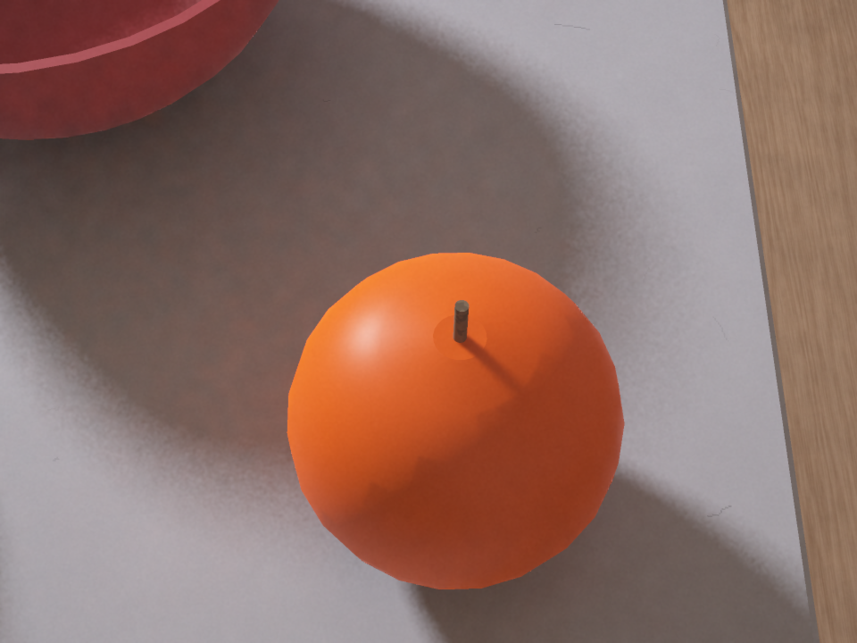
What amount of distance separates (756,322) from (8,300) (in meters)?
0.188

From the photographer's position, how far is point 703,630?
0.237m

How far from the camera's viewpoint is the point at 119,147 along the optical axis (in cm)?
30.9

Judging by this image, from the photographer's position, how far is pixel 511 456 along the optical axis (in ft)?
0.644

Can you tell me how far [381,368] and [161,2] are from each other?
7.26 inches

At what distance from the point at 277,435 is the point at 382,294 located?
0.064 metres

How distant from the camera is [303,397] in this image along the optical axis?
0.695 ft

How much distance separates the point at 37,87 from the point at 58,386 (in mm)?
70

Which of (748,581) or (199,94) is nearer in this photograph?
(748,581)

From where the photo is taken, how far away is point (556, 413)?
20.0 centimetres

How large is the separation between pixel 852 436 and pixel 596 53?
1.050m

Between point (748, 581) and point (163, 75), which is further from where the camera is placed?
point (163, 75)

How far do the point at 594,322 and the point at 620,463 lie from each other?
1.52 inches

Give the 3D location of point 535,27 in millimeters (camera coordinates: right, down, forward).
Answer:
(32, -89, 337)

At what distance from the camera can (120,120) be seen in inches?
11.05

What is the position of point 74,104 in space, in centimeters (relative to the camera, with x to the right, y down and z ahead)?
(-8.3, -5.1, 26.1)

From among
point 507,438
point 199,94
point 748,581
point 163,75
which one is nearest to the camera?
point 507,438

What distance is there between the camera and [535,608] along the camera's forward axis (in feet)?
0.784

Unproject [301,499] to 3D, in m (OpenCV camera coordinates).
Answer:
(-0.029, 0.040, 0.252)

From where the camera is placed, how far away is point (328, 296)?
282 mm

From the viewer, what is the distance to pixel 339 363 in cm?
20.6

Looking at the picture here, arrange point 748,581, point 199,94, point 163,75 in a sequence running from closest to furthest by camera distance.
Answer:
point 748,581, point 163,75, point 199,94
